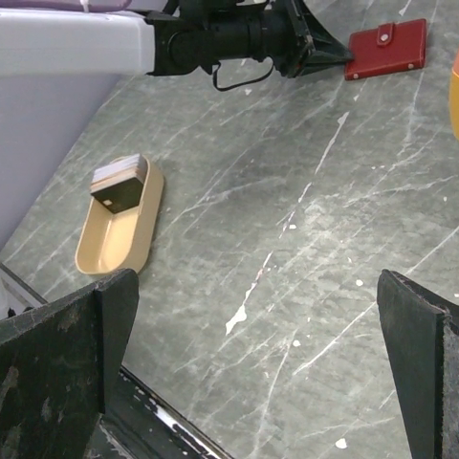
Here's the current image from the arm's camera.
camera-to-red cover near (387, 48) distance (centimetres) = 55.3
the red cover near (387, 48) aperture needed (centimetres) = 9.5
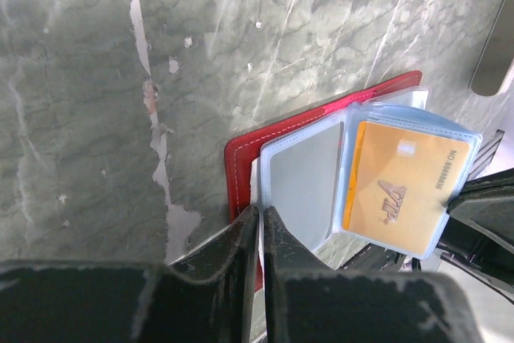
camera-to-red cover near (243, 147) distance (centimetres) = 13.1
the tan credit card near (407, 162) aperture needed (centimetres) = 5.4
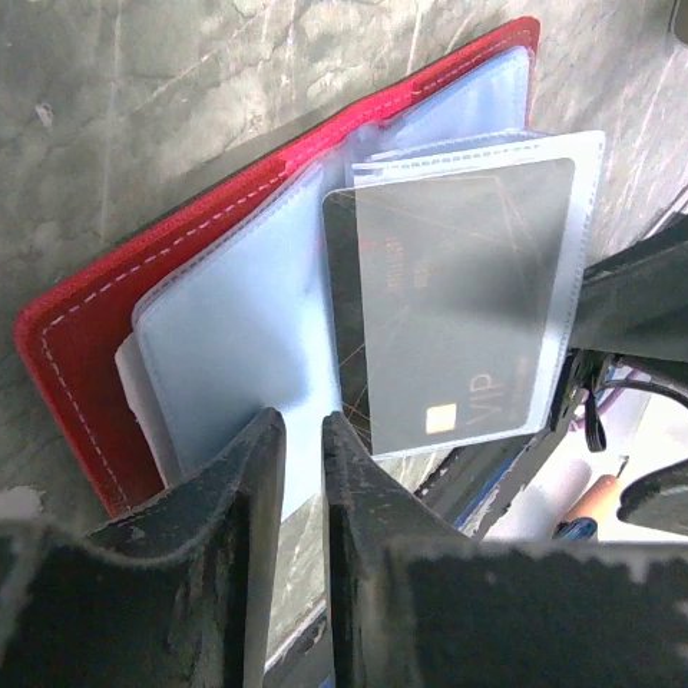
camera-to-black credit card near (443, 242) distance (centimetres) = 13.8
the black credit card near (443, 242) aperture needed (centimetres) = 5.3
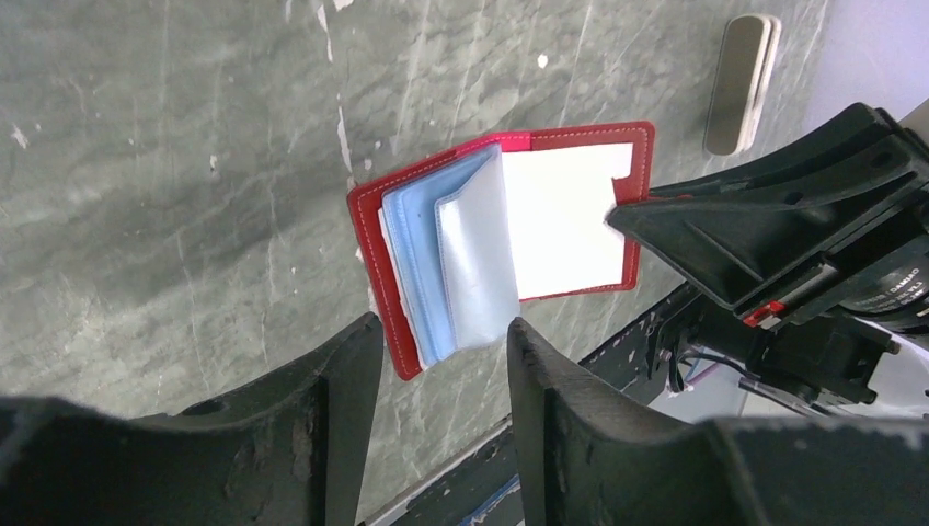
camera-to-red cover near (630, 132) distance (centimetres) = 22.1
